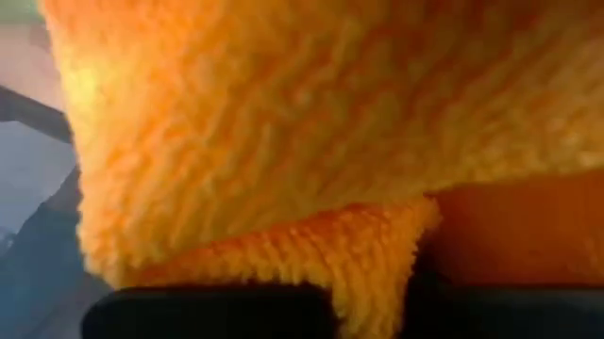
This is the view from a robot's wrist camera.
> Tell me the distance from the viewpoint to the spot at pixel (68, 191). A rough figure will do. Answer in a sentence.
The spot at pixel (68, 191) is at a depth of 23 centimeters.
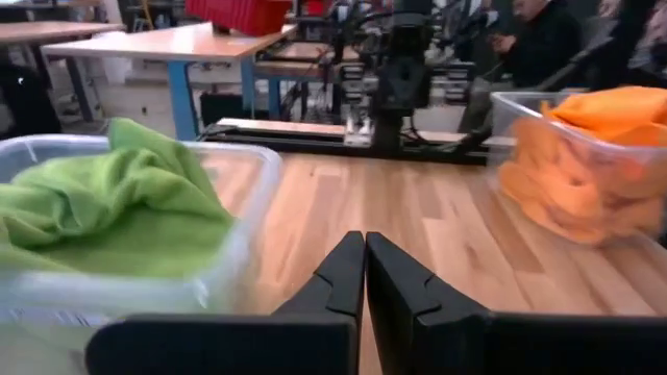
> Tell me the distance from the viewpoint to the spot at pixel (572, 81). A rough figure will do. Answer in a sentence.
The spot at pixel (572, 81) is at a depth of 58 centimeters.
